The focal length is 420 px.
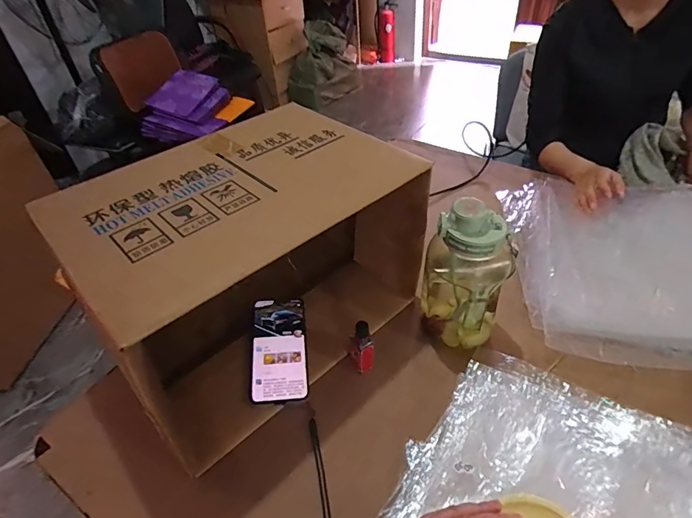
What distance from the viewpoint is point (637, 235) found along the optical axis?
735 millimetres

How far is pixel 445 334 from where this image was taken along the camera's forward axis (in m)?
0.604

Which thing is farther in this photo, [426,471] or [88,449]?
[88,449]

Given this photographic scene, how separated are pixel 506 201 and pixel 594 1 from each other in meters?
0.471

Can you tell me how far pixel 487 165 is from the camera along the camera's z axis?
37.65 inches

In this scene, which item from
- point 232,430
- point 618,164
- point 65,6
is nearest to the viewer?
point 232,430

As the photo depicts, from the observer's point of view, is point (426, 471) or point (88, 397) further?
point (88, 397)

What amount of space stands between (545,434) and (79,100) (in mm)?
1732

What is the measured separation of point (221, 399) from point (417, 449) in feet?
0.811

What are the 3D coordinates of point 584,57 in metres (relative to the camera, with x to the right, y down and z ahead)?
(0.537, -0.452, 0.950)

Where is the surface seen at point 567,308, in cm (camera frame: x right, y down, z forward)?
(32.6, 7.3, 62.1)

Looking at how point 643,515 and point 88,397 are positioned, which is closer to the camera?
point 643,515

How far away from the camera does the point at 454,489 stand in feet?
1.479

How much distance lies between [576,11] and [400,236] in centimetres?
71.3

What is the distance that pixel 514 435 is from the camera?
1.576 feet

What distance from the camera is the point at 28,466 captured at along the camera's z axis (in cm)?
122.8

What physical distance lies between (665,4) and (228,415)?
113.4cm

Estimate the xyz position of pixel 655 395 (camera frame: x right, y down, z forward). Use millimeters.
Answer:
(395, 174, 540)

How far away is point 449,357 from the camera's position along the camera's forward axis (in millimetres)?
624

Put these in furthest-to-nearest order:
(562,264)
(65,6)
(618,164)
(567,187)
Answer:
(65,6) > (618,164) > (567,187) > (562,264)

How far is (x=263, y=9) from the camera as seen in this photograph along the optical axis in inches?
94.64

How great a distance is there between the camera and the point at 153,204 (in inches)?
18.24

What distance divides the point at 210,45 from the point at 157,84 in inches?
36.22
